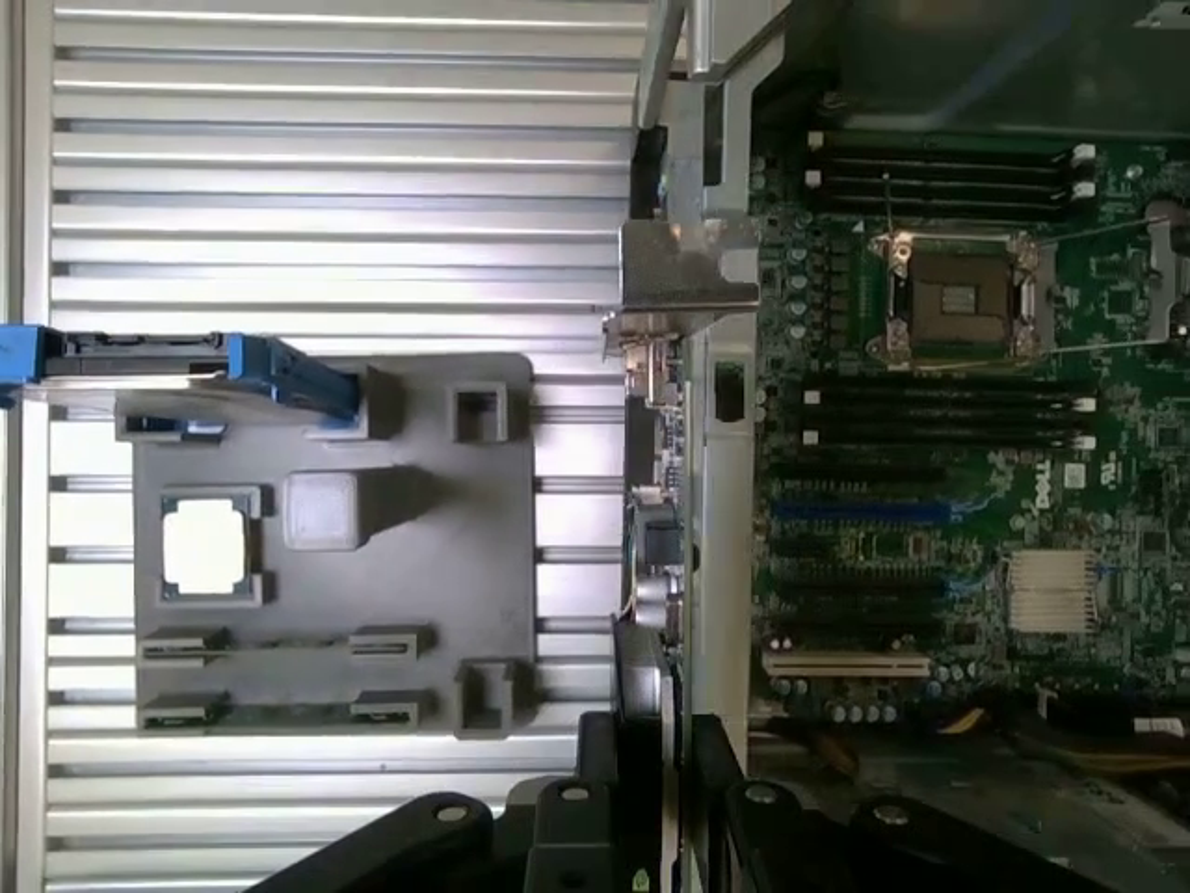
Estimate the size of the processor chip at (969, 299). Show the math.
Real size ≈ 5.5 cm
Edge pixels: (912, 299), (1010, 299)
Apparent size = 1010 - 912 = 98 px
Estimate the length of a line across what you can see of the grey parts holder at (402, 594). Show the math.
Real size ≈ 21.8 cm
Edge pixels: (136, 546), (532, 546)
Apparent size = 532 - 136 = 396 px
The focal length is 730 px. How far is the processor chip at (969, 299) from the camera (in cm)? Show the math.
Depth = focal length * real size / apparent size = 730 * 5.5 / 98 = 41.0 cm
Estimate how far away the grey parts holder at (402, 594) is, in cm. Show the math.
Depth = focal length * real size / apparent size = 730 * 21.8 / 396 = 40.2 cm
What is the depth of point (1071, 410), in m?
0.390
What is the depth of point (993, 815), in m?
0.316
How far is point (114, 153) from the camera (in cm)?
40.8
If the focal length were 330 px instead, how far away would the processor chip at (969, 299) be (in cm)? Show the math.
Depth = focal length * real size / apparent size = 330 * 5.5 / 98 = 18.5 cm
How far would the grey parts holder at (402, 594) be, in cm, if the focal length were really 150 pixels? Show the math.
Depth = focal length * real size / apparent size = 150 * 21.8 / 396 = 8.3 cm
